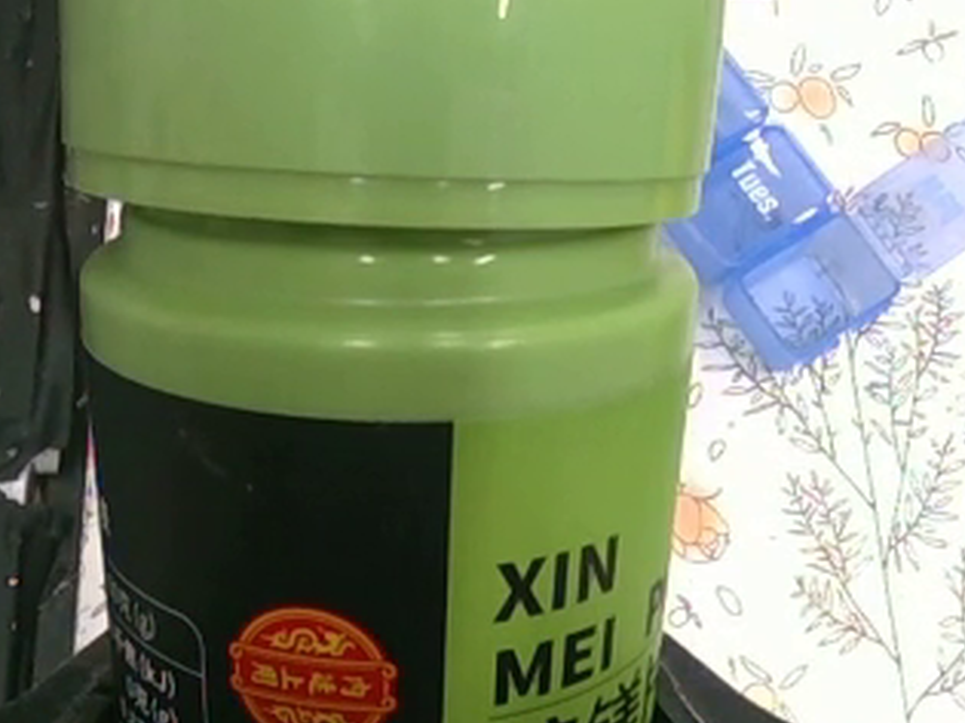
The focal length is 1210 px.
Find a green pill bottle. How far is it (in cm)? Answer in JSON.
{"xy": [393, 139], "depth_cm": 7.2}
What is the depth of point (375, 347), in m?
0.076
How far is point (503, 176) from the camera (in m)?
0.073
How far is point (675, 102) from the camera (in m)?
0.079
